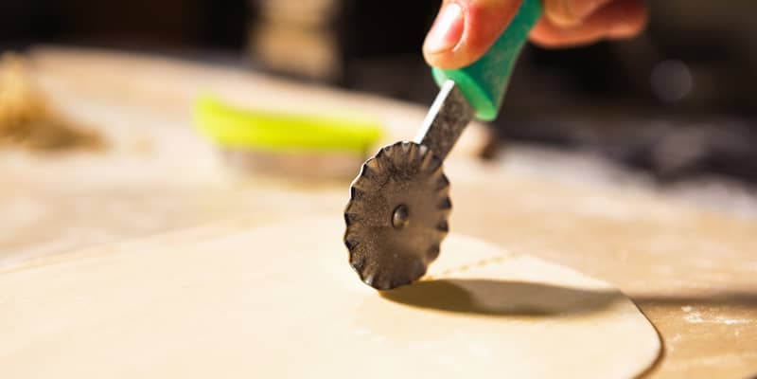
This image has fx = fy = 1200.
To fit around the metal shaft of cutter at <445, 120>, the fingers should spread 11 millimeters.
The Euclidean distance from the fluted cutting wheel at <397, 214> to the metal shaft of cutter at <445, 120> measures 32 millimeters.
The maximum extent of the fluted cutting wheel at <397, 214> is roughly 39 millimeters.
